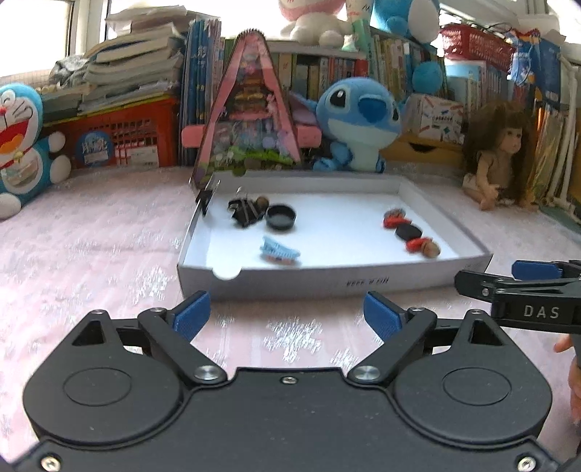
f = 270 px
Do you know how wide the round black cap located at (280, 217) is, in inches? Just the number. 1.3
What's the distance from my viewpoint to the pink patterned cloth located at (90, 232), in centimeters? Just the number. 27.1
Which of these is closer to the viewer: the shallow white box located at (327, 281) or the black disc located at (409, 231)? shallow white box
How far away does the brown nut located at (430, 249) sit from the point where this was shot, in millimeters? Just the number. 268
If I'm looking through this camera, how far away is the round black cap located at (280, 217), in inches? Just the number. 12.1
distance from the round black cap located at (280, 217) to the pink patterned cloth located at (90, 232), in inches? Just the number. 9.4
